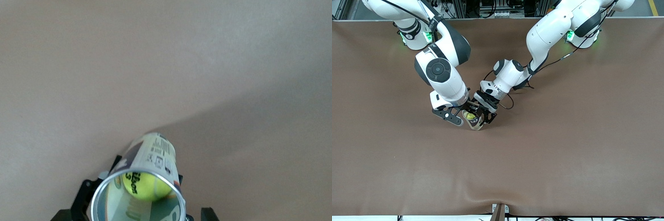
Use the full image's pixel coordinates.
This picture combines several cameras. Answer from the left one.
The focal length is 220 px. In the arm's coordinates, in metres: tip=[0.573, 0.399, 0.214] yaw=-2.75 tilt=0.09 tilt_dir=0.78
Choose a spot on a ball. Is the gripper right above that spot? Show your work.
Ball: at (147, 185)
Going straight down, the gripper lands at: (146, 174)
Offset right in the picture ≈ 0.000 m
Offset up in the picture ≈ -0.013 m
Picture right, in the arm's axes = (cos(yaw), sin(yaw)) = (cos(-2.75), sin(-2.75)) = (-0.924, -0.382)
Picture up, in the arm's axes = (-sin(yaw), cos(yaw)) = (0.382, -0.924)
Move = offset right × picture right + offset up × picture up = 0.000 × (-0.924, -0.382) + (-0.013) × (0.382, -0.924) = (-0.005, 0.012) m
New position = tip + move = (0.573, 0.399) + (-0.005, 0.012) = (0.568, 0.411) m
Distance to move = √((-0.005)² + 0.012²) = 0.013 m
Lined up (within 0.02 m)? 0.013 < 0.02, so yes
